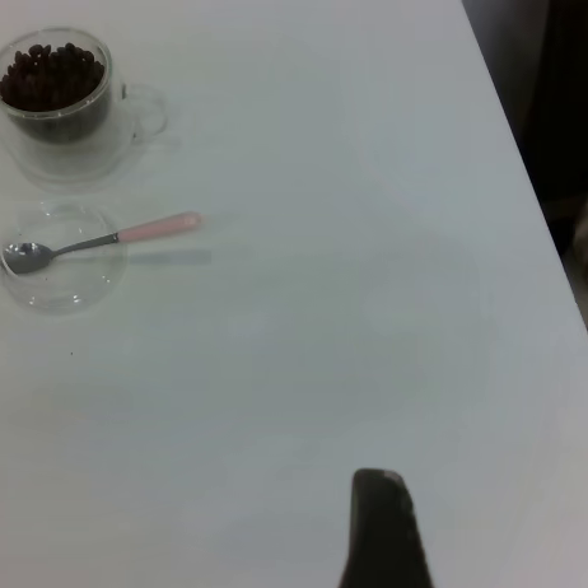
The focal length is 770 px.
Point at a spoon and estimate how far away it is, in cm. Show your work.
Pixel: (24, 257)
Opposite edges: (1, 262), (195, 227)
Apparent size = √((195 − 1)² + (262 − 227)²) = 197 px
True size ≈ 14.0 cm
Distance from the camera = focal length × true size / apparent size = 770 × 14.0 / 197 = 54.7 cm
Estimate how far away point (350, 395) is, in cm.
49.4
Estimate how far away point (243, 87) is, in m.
0.63
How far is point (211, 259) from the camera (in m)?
0.55
